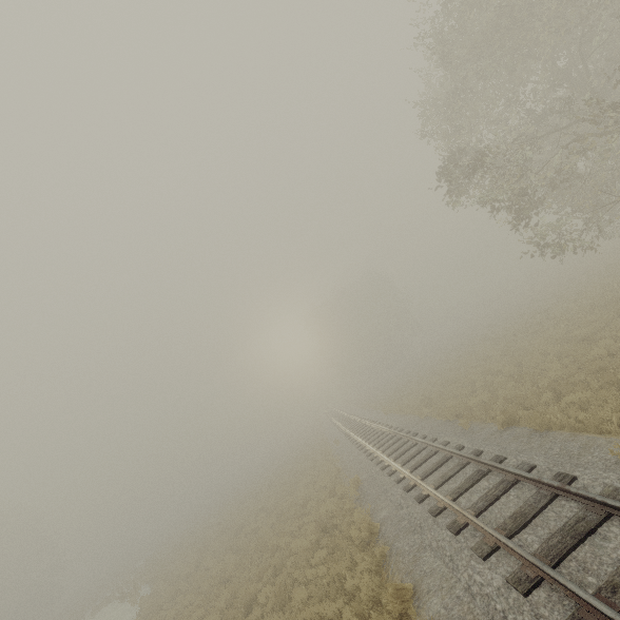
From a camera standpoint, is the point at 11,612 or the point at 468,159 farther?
the point at 11,612

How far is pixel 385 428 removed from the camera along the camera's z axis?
20.6m

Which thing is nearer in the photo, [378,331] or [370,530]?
[370,530]

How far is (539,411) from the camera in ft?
34.2

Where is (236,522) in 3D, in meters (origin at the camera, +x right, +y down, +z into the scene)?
(-5.51, 16.02, 25.95)

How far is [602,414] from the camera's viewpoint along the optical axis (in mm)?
8737

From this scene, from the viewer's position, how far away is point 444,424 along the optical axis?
1576 cm

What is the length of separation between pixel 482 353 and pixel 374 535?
1940 cm

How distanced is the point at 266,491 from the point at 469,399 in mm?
20792

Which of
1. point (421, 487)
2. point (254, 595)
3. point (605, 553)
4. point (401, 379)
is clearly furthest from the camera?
point (401, 379)

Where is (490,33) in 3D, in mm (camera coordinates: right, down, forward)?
(7668, -11715, 13912)

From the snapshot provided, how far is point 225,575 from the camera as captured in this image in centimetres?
1639

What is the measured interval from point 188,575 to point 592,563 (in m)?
23.0

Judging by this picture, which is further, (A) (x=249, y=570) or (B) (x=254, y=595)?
(A) (x=249, y=570)

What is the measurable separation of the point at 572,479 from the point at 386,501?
263 inches

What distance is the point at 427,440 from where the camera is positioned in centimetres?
1457

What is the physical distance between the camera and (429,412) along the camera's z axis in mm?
20413

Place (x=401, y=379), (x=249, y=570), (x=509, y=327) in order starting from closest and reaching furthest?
(x=249, y=570) → (x=509, y=327) → (x=401, y=379)

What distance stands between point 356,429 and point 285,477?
8188 mm

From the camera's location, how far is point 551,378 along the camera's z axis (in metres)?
13.0

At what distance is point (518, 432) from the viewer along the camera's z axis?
412 inches
